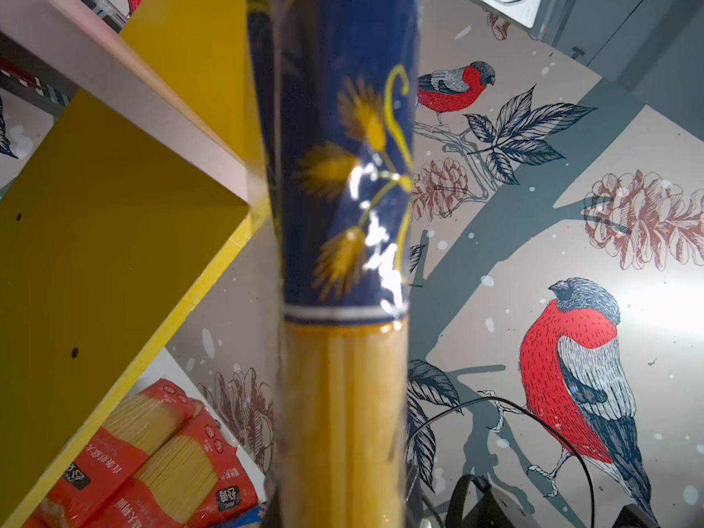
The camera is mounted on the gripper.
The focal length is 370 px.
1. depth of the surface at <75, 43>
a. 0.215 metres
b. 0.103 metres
b. 0.103 metres
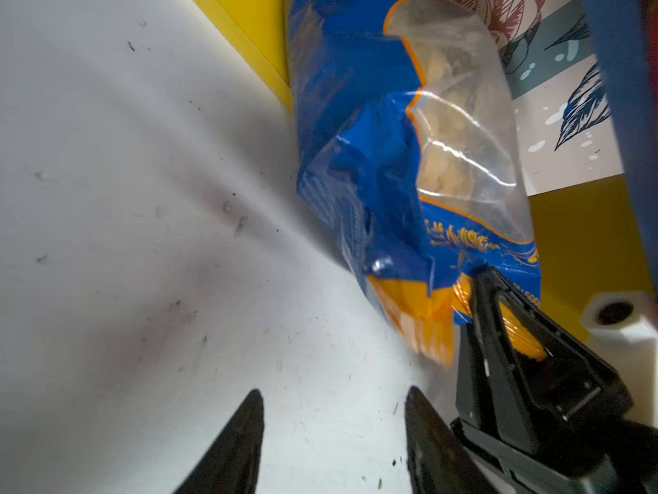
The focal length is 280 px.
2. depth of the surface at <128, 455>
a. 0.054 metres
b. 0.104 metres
b. 0.104 metres
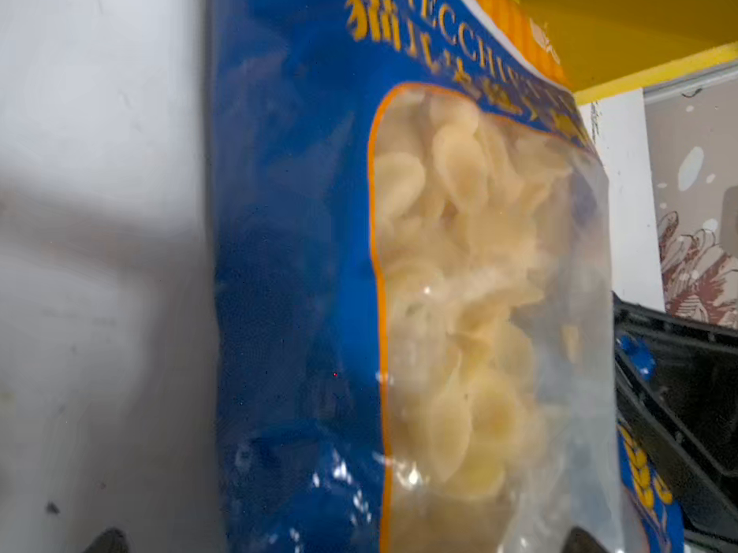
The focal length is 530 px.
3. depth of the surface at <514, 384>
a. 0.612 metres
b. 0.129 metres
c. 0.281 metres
b. 0.129 metres
